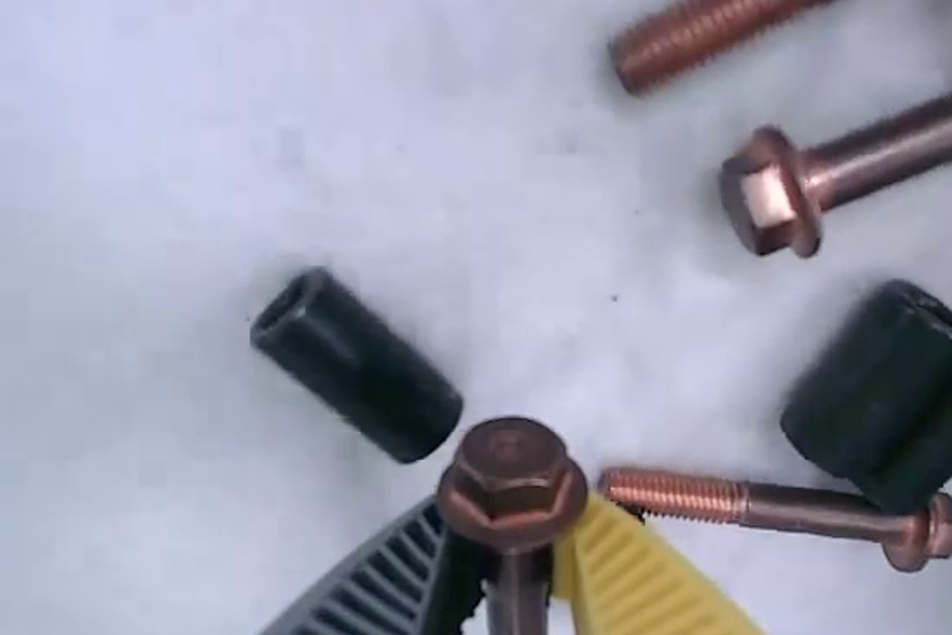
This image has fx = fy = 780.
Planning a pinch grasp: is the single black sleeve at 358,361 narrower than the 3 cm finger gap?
yes
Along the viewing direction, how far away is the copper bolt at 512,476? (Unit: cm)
Maybe 10.7 cm.
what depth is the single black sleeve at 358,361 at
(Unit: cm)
It's about 12.5 cm away.
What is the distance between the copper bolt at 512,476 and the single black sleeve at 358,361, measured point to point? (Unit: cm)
Somewhere around 3.5 cm.
